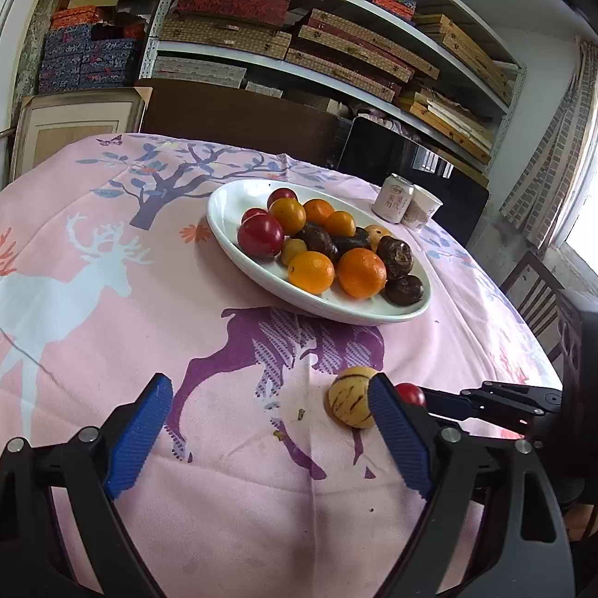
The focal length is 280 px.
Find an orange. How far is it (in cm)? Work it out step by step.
Pixel: (361, 271)
Endpoints: (348, 251), (374, 295)
Size in pixels = sqrt((374 - 348)^2 + (295 - 251)^2) = 51 px
Real size: about 4.6 cm
Distance = focal length * real size / size in pixels = 280 * 4.6 / 51 = 25.3 cm
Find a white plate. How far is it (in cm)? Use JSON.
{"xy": [233, 198], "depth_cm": 30.0}
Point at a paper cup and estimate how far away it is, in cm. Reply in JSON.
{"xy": [422, 206], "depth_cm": 48.2}
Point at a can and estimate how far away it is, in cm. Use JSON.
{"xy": [397, 192], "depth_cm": 46.9}
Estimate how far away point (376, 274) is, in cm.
23.8
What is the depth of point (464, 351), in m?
0.27
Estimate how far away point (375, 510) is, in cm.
12.2
